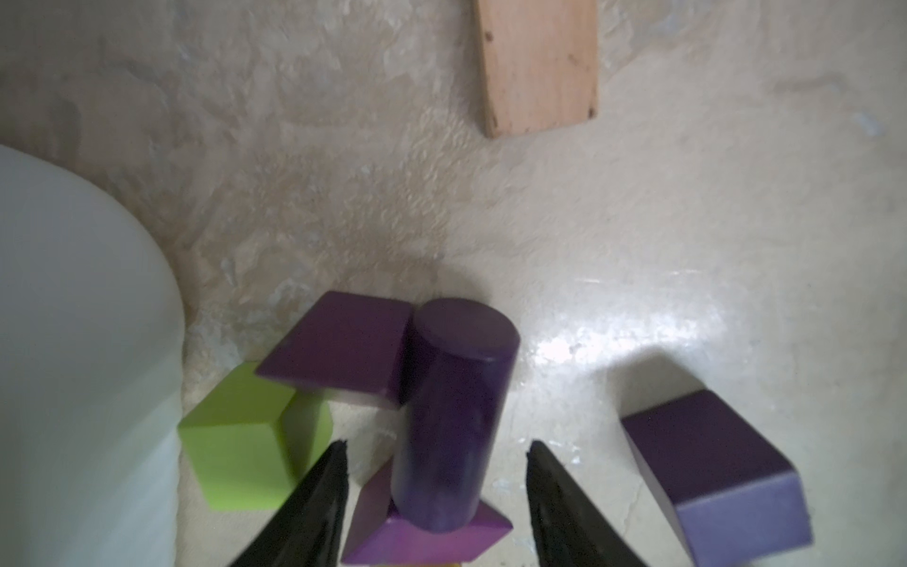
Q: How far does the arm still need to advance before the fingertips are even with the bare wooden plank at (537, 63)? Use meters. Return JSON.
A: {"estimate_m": 0.018}
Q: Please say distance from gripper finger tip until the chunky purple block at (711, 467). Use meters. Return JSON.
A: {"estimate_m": 0.076}
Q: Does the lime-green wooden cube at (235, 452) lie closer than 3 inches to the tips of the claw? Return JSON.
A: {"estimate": true}
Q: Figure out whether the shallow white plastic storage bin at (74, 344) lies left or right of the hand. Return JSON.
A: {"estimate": "left"}
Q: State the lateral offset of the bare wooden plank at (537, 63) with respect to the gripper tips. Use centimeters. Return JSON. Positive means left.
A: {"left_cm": -2.1}
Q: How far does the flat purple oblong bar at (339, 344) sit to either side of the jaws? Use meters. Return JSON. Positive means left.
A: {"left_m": 0.024}
